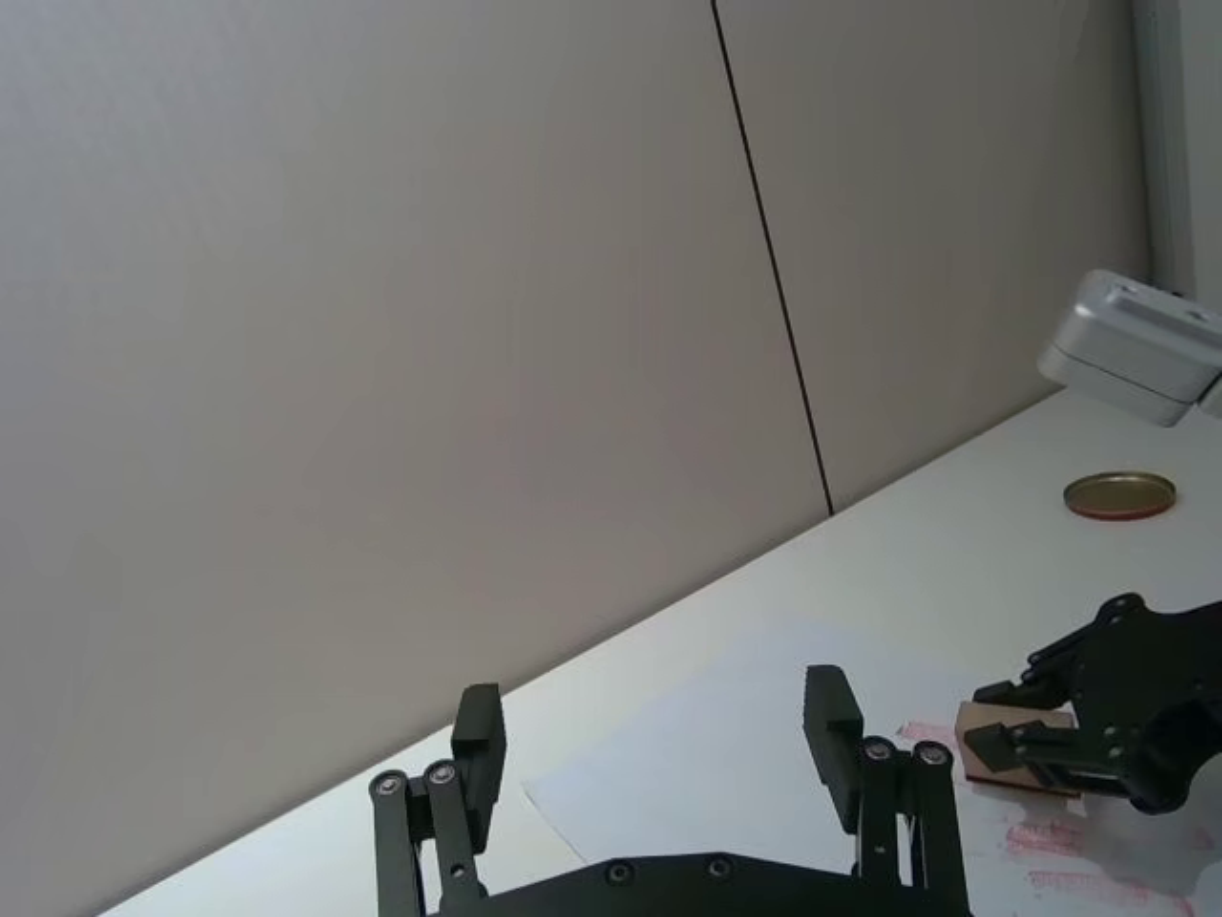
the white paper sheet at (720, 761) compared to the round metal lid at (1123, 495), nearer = The white paper sheet
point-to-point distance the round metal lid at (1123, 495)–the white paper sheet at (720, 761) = 357 mm
